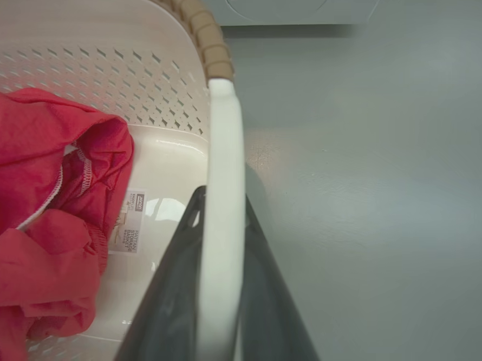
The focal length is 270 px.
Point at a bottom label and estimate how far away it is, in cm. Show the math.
Position in the image: (129, 222)
Edge pixels: (122, 253), (132, 189)
Span in the image = √((132 − 122)² + (253 − 189)²) = 65 px
Actual span ≈ 5.3 cm
Depth = focal length × actual span / span in the image = 270 × 5.3 / 65 = 22.0 cm
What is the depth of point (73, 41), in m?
0.17
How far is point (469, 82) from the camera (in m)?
0.23
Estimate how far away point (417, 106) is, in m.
0.22
